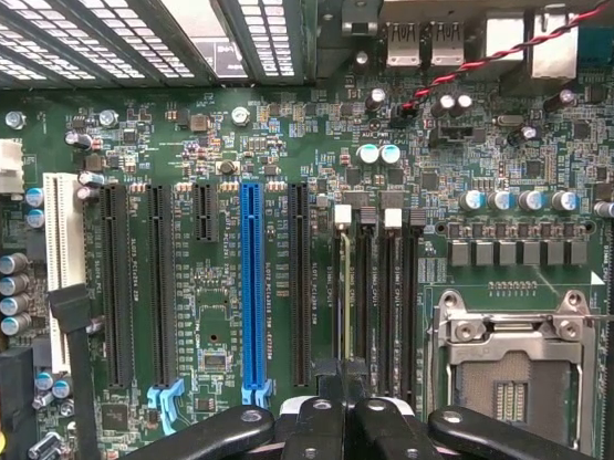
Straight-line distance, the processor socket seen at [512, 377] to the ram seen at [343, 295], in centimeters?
8.7
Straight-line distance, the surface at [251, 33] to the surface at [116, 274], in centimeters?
12.2
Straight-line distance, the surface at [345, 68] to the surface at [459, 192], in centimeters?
7.6
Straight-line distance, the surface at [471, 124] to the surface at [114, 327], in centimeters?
18.6
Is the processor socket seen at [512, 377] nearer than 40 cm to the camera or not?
Yes.
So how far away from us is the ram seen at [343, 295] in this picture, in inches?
7.8
